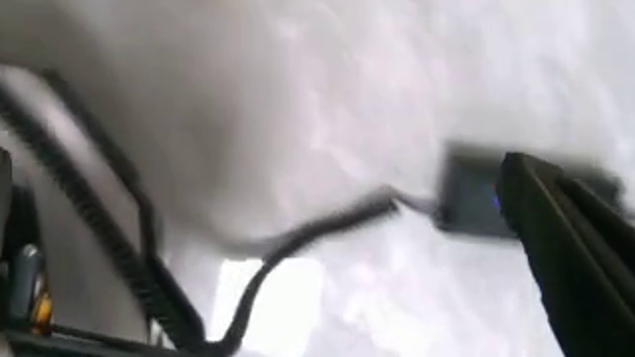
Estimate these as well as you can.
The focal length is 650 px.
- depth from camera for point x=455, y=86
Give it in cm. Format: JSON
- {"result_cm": 79.3}
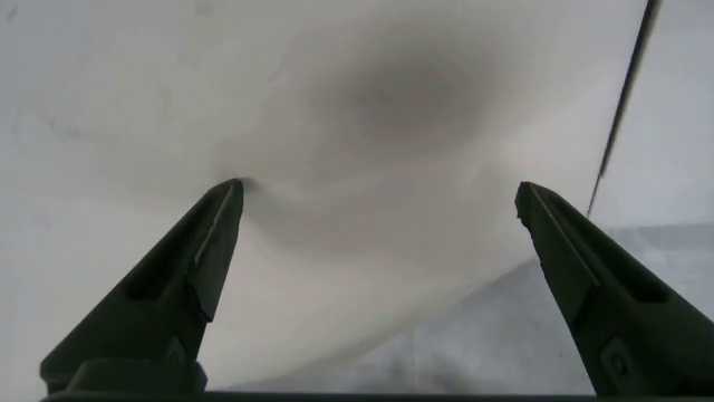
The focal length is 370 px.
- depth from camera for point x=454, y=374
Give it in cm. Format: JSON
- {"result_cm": 58.8}
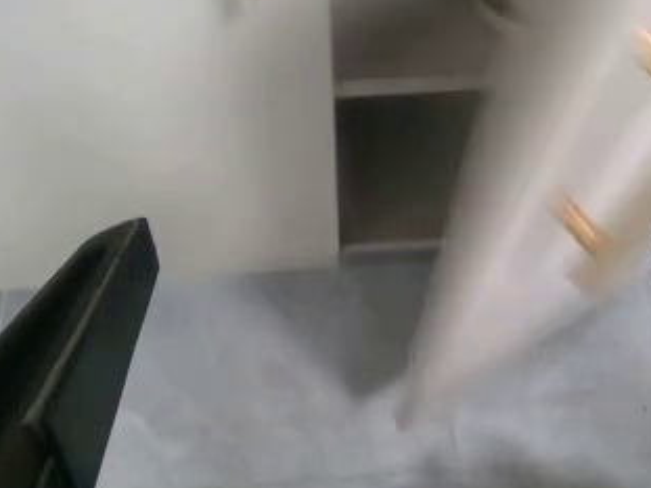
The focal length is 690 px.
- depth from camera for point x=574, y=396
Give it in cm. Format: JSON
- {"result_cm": 77.9}
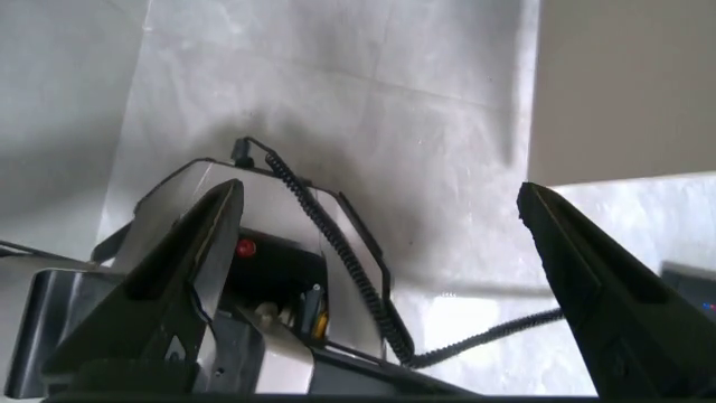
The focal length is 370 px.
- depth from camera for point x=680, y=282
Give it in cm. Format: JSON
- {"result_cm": 67.5}
